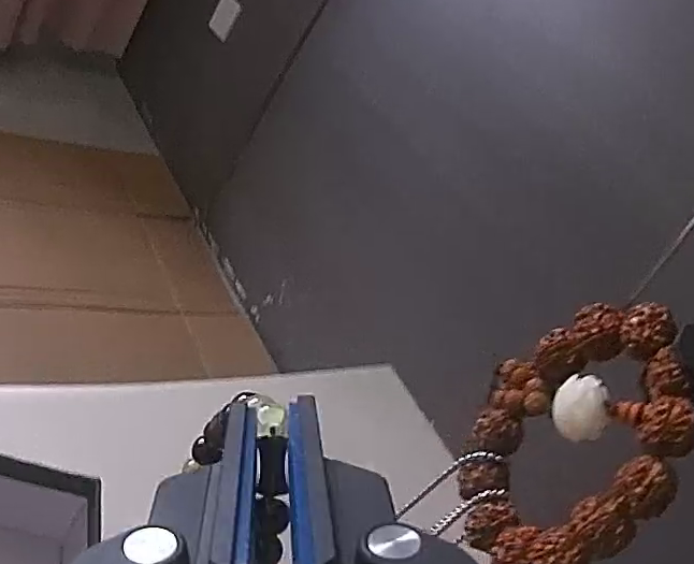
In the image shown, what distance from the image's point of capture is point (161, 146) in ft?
4.980

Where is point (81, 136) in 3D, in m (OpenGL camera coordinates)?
(-0.604, 0.331, -1.398)

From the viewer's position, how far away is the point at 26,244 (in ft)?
3.465

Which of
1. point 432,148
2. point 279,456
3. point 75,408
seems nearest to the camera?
point 279,456

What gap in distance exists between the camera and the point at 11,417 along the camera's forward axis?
31.1cm

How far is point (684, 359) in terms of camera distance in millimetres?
174

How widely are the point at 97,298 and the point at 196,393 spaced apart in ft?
2.413

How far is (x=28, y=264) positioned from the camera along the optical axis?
1.023 metres

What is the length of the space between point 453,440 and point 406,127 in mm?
472

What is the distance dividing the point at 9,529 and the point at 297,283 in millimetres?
905

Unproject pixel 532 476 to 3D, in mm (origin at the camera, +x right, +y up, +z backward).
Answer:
(246, -254, -818)

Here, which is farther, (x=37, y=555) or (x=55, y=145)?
(x=55, y=145)

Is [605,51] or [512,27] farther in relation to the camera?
[512,27]

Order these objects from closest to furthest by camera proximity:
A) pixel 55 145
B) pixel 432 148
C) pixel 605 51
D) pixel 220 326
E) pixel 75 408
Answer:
1. pixel 75 408
2. pixel 605 51
3. pixel 432 148
4. pixel 220 326
5. pixel 55 145

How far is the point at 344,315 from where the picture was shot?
3.522 ft

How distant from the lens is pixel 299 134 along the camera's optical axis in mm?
1174

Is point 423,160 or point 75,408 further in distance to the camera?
point 423,160

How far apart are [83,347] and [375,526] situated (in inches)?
38.28

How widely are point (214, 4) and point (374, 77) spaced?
22.31 inches

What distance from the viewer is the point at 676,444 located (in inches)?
6.10

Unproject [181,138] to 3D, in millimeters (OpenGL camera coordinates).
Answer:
(-378, 330, -1458)

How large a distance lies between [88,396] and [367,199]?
2.449 ft

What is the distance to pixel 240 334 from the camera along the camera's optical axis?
1197 mm
